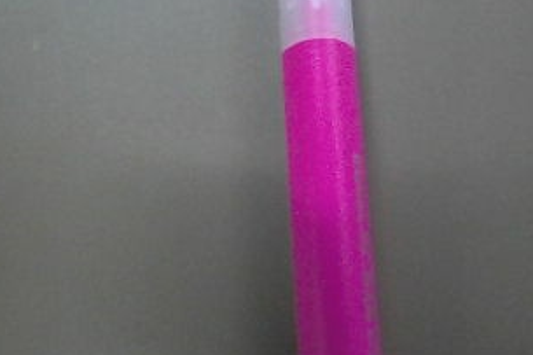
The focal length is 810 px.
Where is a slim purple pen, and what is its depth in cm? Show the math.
Position in the image: (332, 250)
Edge pixels: (293, 219), (367, 213)
Span in the image = sqrt((367 - 293)^2 + (219 - 213)^2) = 74 px
Real span: about 1.5 cm
Distance from the camera = focal length * real span / span in the image = 810 * 1.5 / 74 = 16.4 cm
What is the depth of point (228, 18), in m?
0.18
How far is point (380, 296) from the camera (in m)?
0.17
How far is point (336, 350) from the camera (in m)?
0.15
